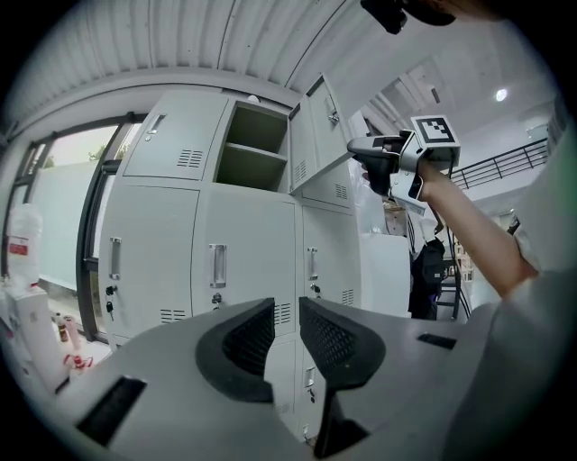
For this image, determine the depth of the spot at <408, 213>.
38.4 inches.

Estimate how far from the lens the spot at <306, 356> is.
14.9 inches.

What's the camera depth reading for the spot at <294, 272>?
16.2 inches.

What distance is the spot at <304, 108> from the camera at?
17.1 inches.

